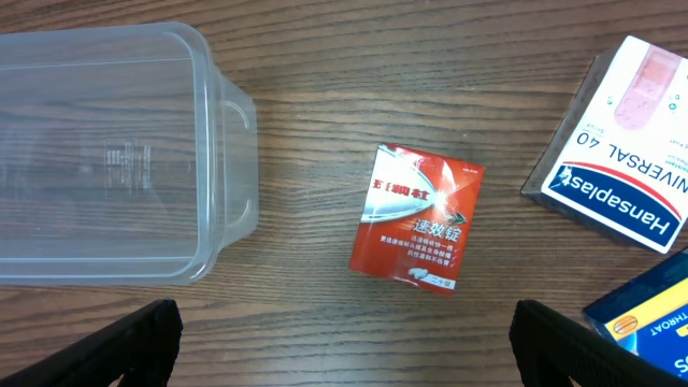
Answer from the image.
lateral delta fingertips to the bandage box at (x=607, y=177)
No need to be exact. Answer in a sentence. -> The left/right gap between the gripper fingers and the bandage box at (x=607, y=177) measures 6 in to the right.
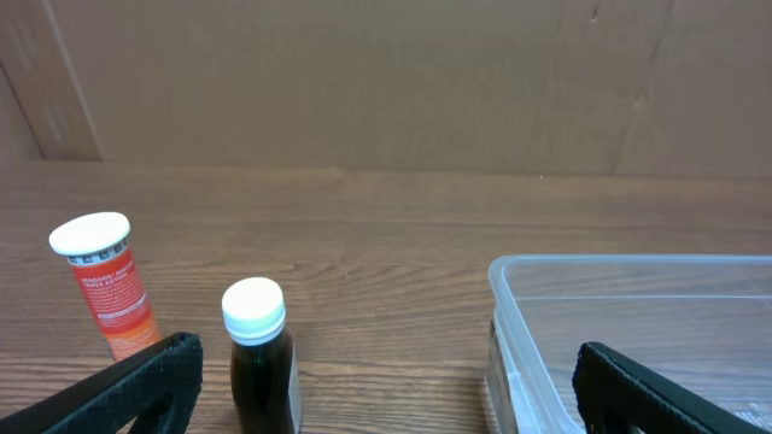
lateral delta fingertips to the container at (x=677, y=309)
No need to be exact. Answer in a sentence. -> The left/right gap between the gripper fingers and the container at (x=677, y=309) measures 8 in to the right.
